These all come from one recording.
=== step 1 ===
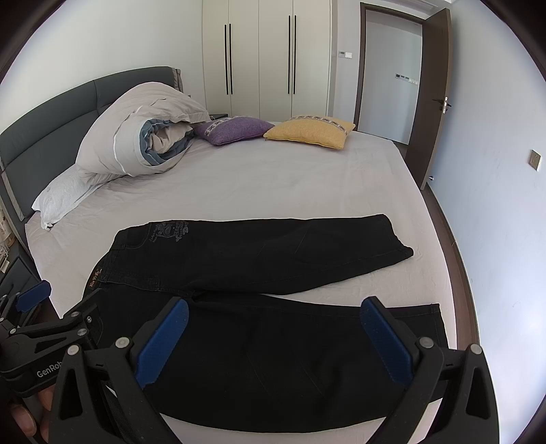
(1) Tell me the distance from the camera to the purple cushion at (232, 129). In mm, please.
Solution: 1190 millimetres
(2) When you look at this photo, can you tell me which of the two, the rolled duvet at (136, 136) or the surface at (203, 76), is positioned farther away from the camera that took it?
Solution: the surface at (203, 76)
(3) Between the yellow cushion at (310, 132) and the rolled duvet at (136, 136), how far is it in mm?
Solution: 922 millimetres
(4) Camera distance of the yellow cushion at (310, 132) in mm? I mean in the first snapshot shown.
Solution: 1109 millimetres
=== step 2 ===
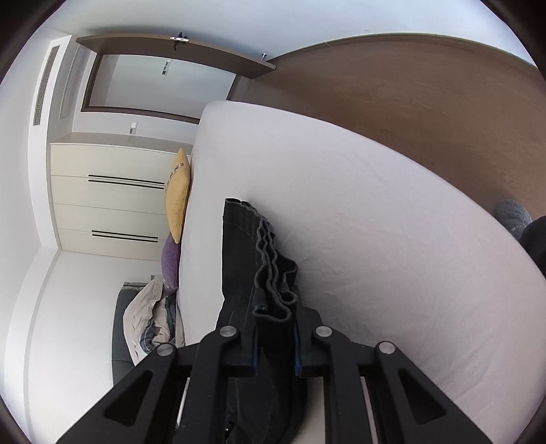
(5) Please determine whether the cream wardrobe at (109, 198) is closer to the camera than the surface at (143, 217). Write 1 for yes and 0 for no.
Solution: 1
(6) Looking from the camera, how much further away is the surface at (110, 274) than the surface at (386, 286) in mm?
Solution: 2395 millimetres
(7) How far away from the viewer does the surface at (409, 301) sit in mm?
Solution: 88 millimetres
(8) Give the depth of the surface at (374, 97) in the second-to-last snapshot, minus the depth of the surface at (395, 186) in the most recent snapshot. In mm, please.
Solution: 2853 millimetres
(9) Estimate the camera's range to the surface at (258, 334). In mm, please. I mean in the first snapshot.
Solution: 320 millimetres
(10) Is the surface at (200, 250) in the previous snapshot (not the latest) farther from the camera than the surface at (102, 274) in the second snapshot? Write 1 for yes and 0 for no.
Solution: 0
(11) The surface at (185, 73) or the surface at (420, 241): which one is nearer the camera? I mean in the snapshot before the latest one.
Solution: the surface at (420, 241)
